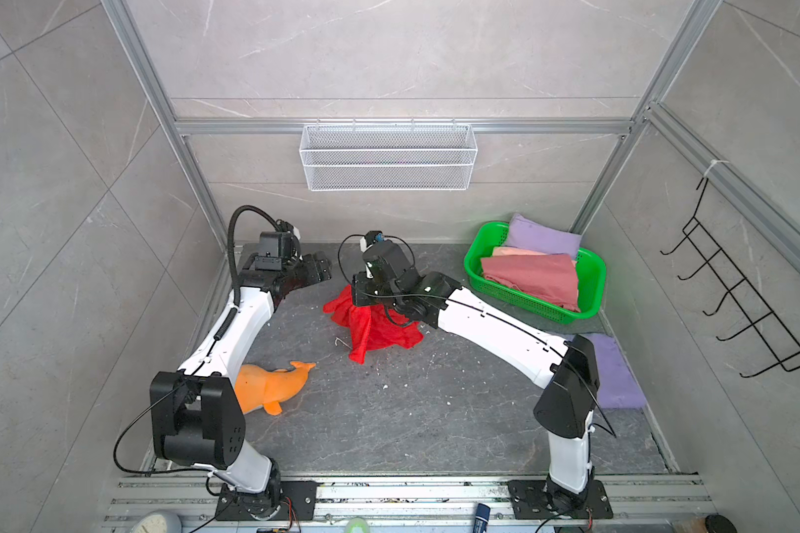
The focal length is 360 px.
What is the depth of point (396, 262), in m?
0.592
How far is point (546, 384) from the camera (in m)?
0.494
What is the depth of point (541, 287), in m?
1.009
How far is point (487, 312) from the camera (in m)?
0.539
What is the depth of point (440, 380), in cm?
92.1
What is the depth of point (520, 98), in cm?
88.5
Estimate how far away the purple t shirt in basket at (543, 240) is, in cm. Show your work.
Edge pixels: (507, 227), (579, 253)
Actual size ~ 22.4 cm
Size in pixels = sqrt((579 - 507)**2 + (253 - 227)**2) = 77 px
Distance from the camera = focal length * actual size / size in pixels = 360 * 22.4 / 77 = 104.7 cm
